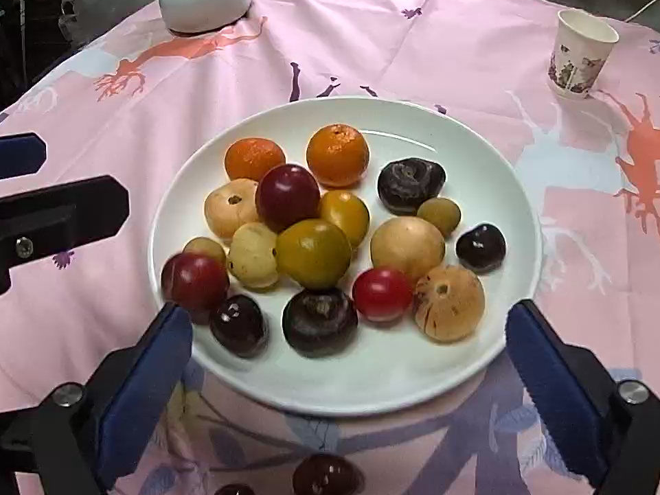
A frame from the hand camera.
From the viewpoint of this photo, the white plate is 220 millimeters away.
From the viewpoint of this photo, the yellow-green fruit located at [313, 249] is 224 millimeters away.
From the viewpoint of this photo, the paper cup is 359 millimeters away.
